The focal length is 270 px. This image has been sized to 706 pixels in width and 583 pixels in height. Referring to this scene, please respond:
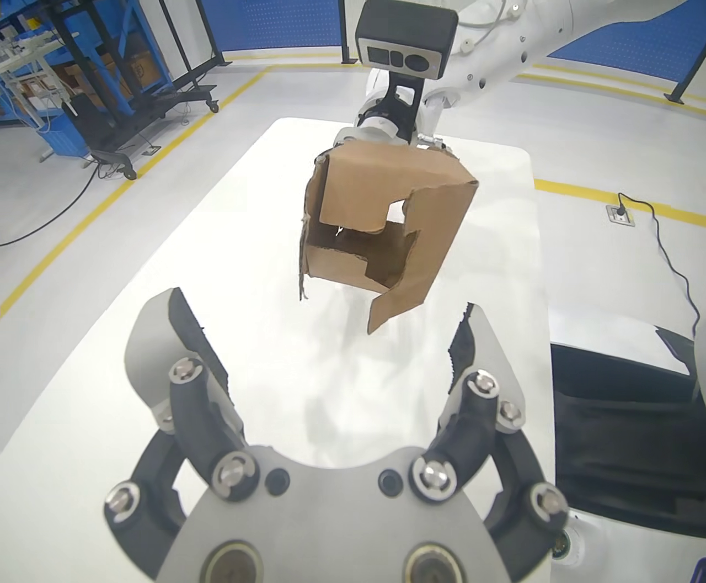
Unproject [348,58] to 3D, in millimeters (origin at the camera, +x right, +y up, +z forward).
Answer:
(106, 2296, 2466)

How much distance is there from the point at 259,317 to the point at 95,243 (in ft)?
5.492

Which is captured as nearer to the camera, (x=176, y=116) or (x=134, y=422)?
(x=134, y=422)

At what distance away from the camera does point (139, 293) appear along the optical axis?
1.287ft

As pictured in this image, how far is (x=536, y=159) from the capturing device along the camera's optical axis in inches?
58.60

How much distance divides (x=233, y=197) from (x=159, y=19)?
126.22 inches

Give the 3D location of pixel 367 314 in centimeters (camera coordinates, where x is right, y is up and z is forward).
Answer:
(4.0, -2.6, 35.6)

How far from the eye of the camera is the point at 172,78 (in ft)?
8.162

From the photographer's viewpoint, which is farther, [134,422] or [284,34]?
[284,34]

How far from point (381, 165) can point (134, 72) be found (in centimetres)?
330.1

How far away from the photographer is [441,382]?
0.997 feet

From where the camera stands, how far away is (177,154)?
1834 millimetres

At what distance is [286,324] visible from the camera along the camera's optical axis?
1.159 ft

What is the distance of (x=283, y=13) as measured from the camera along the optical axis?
2.357 m

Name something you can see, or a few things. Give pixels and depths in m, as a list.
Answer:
- carton (385, 187): 0.151 m

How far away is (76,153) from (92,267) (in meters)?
1.474

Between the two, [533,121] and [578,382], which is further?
[533,121]

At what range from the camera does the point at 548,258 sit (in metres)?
1.137
